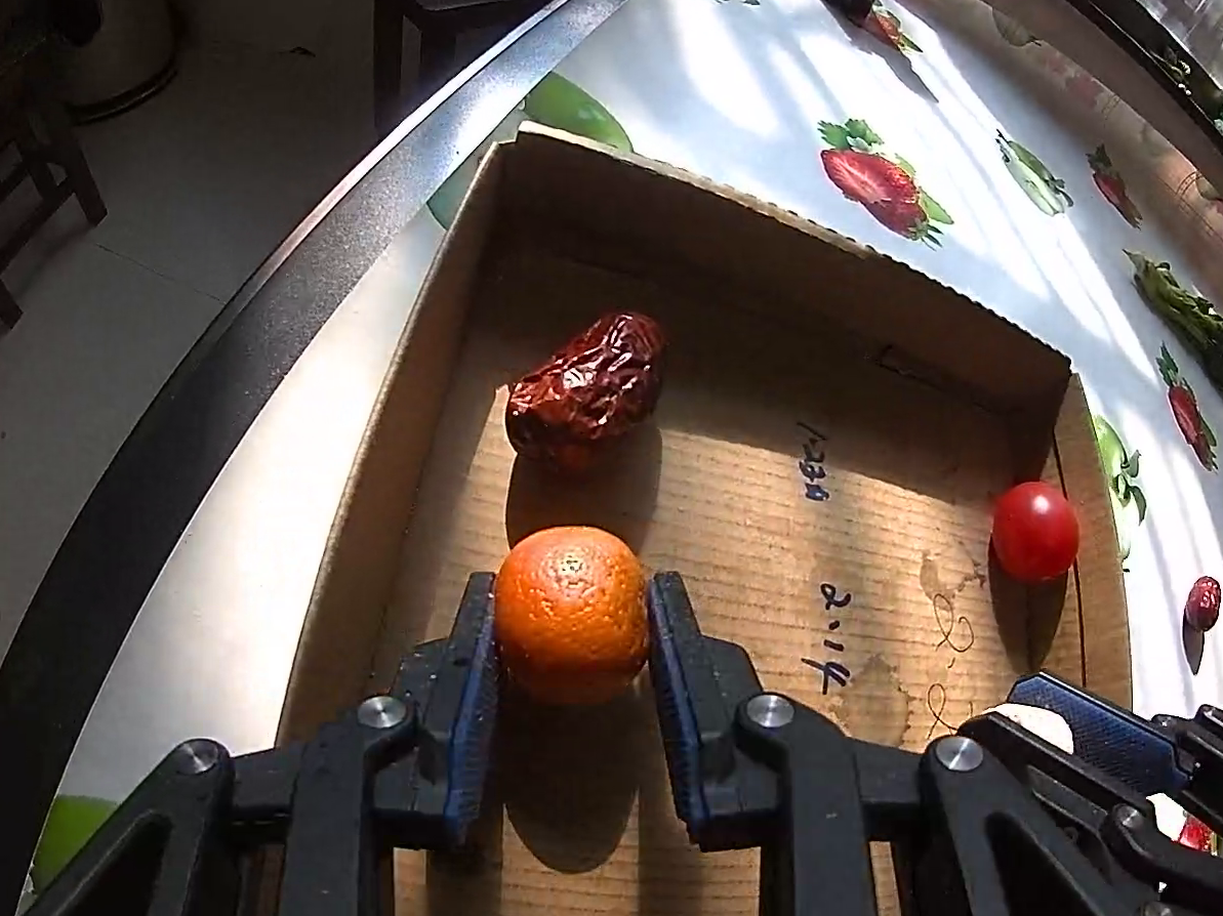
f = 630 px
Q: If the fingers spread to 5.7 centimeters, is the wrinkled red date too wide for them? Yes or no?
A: no
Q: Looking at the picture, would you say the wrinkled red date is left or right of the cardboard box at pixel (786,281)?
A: left
